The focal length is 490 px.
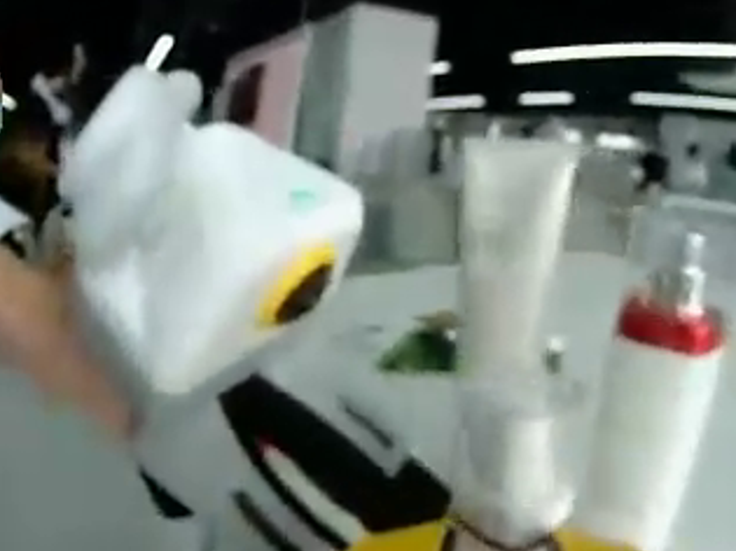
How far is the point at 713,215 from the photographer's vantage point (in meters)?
1.398

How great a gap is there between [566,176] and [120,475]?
11.77 inches

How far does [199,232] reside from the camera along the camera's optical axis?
0.110m

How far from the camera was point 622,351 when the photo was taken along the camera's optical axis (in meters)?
0.161

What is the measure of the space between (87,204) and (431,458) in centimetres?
24.7

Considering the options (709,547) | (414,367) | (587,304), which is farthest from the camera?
(587,304)

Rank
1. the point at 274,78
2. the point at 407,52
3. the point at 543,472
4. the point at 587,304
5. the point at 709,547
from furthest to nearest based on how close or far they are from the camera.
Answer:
1. the point at 407,52
2. the point at 274,78
3. the point at 587,304
4. the point at 709,547
5. the point at 543,472

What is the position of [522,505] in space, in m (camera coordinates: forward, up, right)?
(0.107, -0.056, 0.035)

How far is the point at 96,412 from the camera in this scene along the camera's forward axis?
13.3cm

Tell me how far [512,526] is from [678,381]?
3.32 inches

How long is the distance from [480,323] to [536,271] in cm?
3.8

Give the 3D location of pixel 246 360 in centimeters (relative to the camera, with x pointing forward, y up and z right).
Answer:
(13.4, -2.3, -3.4)

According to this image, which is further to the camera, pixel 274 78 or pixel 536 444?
pixel 274 78

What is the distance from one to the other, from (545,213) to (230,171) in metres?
0.137

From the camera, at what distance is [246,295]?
112mm

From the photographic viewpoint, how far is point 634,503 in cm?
15.8

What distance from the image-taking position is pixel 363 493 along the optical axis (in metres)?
0.159

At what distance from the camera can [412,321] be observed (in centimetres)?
55.3

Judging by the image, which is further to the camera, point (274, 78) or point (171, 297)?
point (274, 78)

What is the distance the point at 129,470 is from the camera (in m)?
0.270

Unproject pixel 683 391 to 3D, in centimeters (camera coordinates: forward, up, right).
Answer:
(14.2, -4.0, 10.6)

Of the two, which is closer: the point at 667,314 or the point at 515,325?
the point at 667,314

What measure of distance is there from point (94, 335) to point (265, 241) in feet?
0.189
